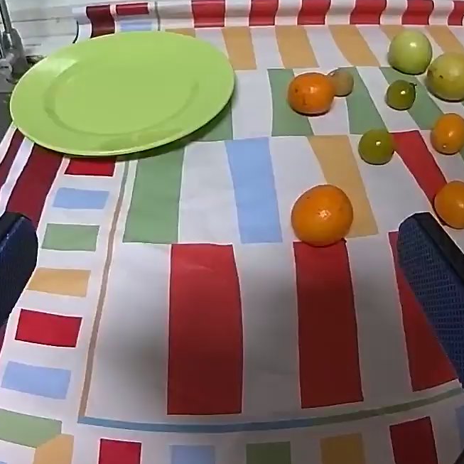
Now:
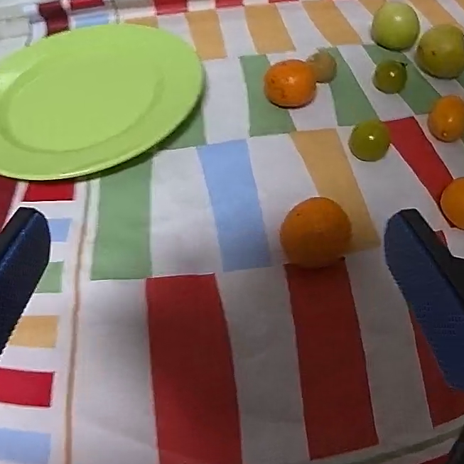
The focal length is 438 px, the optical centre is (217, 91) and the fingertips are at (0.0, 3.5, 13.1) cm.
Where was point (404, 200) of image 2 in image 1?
[408, 201]
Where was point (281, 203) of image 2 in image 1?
[294, 192]
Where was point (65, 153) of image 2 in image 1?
[106, 136]
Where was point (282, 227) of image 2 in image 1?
[293, 210]
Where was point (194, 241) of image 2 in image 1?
[216, 217]
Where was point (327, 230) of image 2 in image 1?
[331, 215]
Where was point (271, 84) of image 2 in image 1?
[294, 93]
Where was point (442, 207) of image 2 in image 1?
[436, 207]
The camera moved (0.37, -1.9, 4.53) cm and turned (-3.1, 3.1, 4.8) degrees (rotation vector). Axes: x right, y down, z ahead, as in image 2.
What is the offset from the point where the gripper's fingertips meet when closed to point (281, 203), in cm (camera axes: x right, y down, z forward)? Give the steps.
Same point in image 1: (294, 192)
Lens distortion: small
Corrected for the turn = (294, 192) rotated by (3.1, -3.1, -4.8) degrees = (276, 161)
Disparity in y = 161 - 203 = -42 px
Pixels from centre = 161 - 91 = 70 px
Depth = (focal length × move down - pixels from centre × move ahead) / disparity = (438 × (-1.9) - 70 × 4.53) / (-42) = (-832.2 - 317.1) / (-42) = -1149.3 / (-42) = 27.4 cm
Right of the camera ≈ 4.2 cm
Down from the camera ≈ 7.2 cm
Offset = (right, down, depth) - fingertips = (4.2, 7.2, 27.4) - (0.0, 3.5, 13.1) = (4.2, 3.7, 14.3) cm
Between the fingers? no
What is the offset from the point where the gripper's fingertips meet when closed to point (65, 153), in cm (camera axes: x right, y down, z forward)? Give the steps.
Same point in image 1: (106, 136)
Lens distortion: too large to triangulate
Estimated depth ≈ 31.2 cm
Right of the camera ≈ -11.4 cm
Down from the camera ≈ 4.7 cm
Offset = (right, down, depth) - fingertips = (-11.4, 4.7, 31.2) - (0.0, 3.5, 13.1) = (-11.4, 1.2, 18.1) cm
Between the fingers? no
